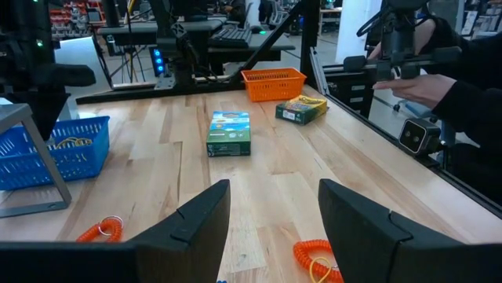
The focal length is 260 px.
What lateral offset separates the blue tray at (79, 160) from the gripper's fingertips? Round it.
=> Best guess: 10 inches left.
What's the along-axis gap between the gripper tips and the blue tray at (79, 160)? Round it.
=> Roughly 9 inches.
